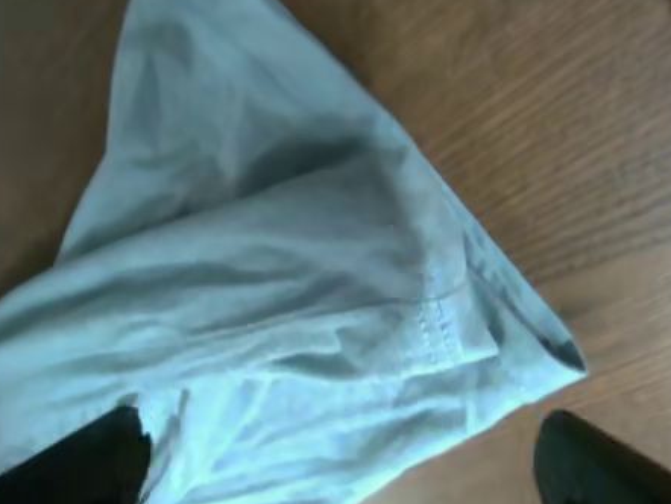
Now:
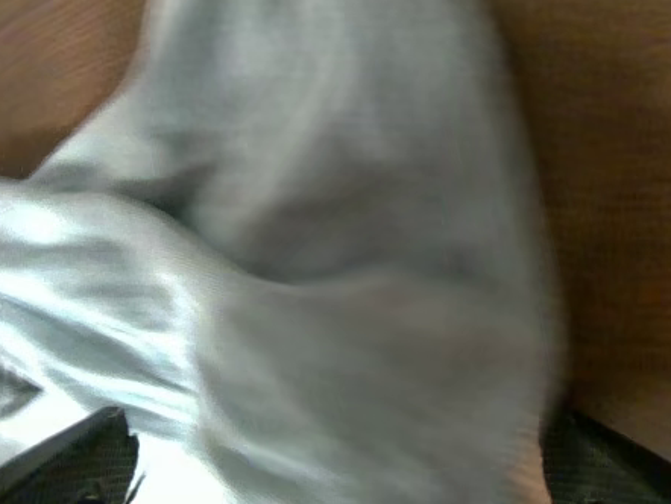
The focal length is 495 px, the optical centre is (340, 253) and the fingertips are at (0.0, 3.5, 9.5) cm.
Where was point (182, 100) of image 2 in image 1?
[148, 137]
